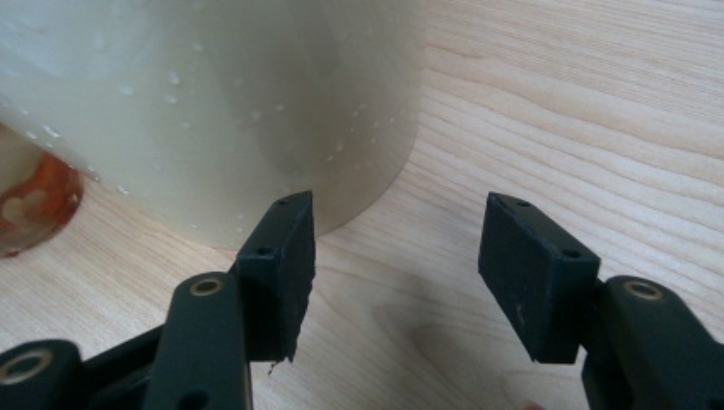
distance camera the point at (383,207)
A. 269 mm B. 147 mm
B.
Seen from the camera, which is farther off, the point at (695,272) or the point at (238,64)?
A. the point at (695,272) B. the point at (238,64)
A.
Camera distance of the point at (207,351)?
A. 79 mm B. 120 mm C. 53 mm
C.
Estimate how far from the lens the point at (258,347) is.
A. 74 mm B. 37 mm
A.
